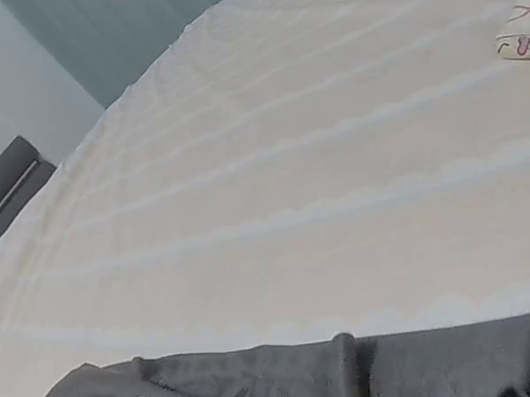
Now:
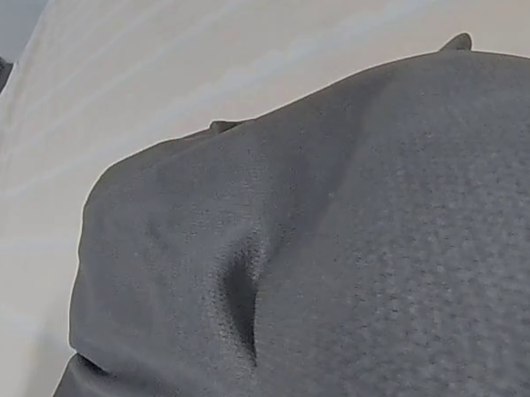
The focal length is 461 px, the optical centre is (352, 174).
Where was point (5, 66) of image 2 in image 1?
[45, 164]
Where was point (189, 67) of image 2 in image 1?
[456, 244]
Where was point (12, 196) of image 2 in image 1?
[35, 340]
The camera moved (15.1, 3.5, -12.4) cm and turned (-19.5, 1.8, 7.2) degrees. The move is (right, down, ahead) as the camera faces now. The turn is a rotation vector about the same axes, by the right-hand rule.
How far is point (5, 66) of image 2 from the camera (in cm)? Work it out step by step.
In image 1: (45, 164)
Lens distortion: too large to triangulate
Depth ≈ 207.9 cm
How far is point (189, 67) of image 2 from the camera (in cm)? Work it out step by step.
In image 1: (456, 244)
Lens distortion: too large to triangulate
Depth ≈ 31.0 cm
